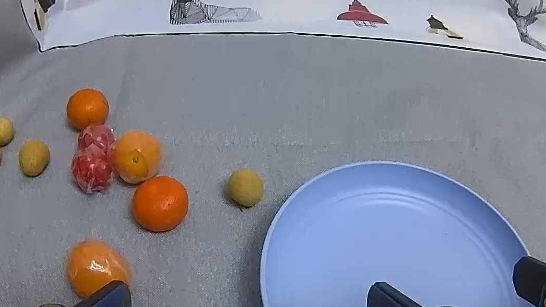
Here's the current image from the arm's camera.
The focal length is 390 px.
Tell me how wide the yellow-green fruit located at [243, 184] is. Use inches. 1.1 in
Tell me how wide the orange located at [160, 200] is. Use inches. 1.5 in
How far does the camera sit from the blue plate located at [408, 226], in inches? 10.7 in
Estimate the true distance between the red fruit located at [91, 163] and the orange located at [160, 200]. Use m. 0.067 m
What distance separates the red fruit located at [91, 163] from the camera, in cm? 27.1 cm
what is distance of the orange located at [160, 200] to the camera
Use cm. 25.5 cm
